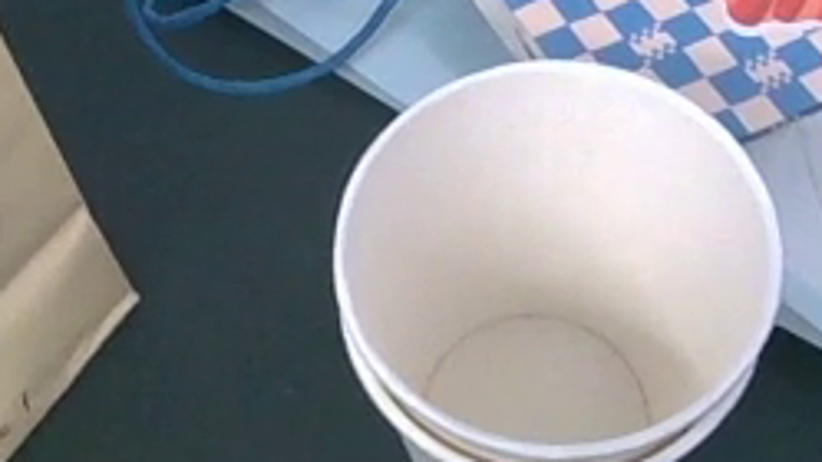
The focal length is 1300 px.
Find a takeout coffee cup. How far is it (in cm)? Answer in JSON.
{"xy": [556, 242], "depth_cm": 31.9}
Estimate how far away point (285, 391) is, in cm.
37.5
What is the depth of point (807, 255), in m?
0.370
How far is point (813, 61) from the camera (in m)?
0.366
